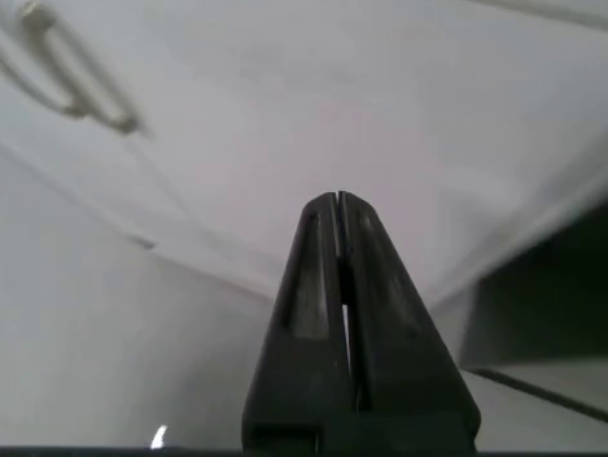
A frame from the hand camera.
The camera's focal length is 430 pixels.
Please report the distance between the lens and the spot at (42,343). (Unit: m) around 0.985 m
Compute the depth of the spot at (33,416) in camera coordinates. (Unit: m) around 0.953 m
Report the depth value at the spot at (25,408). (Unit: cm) around 96.0 cm
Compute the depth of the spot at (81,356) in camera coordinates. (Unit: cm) around 96.8 cm
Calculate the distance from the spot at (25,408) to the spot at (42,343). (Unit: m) around 0.146 m
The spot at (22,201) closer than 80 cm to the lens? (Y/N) N
